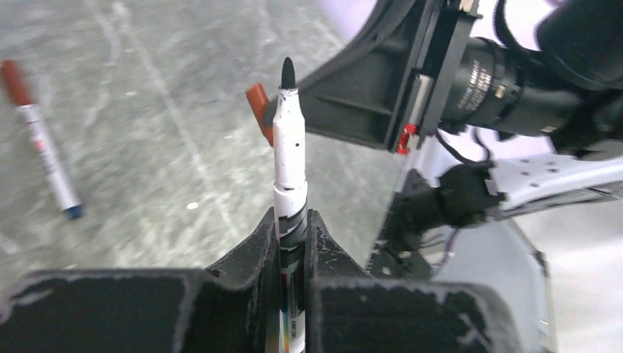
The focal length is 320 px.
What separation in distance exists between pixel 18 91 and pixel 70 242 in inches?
5.14

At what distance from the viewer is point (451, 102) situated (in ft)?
0.655

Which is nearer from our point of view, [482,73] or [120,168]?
[482,73]

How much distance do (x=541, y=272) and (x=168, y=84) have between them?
0.970m

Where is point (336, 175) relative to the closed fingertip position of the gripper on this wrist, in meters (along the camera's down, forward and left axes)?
(-0.022, 0.322, -0.045)

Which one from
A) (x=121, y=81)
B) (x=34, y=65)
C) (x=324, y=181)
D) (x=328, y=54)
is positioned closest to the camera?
(x=34, y=65)

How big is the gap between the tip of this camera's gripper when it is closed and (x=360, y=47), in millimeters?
107

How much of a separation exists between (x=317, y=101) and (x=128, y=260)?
8.21 inches

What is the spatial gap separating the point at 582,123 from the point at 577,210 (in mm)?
904

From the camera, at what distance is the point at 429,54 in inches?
7.42

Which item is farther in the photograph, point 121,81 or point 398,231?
point 398,231

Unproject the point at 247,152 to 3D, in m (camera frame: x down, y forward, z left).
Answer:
(-0.031, 0.386, 0.076)

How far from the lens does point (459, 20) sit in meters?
0.168

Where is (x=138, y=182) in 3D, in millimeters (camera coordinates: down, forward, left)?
(4, 295, 161)

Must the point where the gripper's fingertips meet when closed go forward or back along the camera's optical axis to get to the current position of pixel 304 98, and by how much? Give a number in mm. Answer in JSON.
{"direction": "forward", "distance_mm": 50}

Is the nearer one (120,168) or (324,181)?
(120,168)

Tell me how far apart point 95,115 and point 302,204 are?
11.39 inches

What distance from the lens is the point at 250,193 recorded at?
0.368m

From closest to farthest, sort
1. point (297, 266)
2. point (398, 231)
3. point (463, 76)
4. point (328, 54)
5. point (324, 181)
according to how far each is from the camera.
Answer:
point (297, 266), point (463, 76), point (324, 181), point (398, 231), point (328, 54)

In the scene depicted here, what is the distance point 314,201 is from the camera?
424 mm

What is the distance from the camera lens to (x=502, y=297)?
0.652 metres

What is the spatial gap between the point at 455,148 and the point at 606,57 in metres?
0.599

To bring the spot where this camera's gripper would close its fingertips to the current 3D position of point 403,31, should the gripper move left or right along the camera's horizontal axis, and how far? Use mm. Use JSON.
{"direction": "right", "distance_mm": 60}

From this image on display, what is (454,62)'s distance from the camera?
0.582ft

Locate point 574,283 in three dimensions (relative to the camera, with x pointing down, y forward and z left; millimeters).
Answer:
(363, 1085, -914)

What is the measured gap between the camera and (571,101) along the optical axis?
0.208 m

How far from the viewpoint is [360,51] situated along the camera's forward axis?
18.4 cm
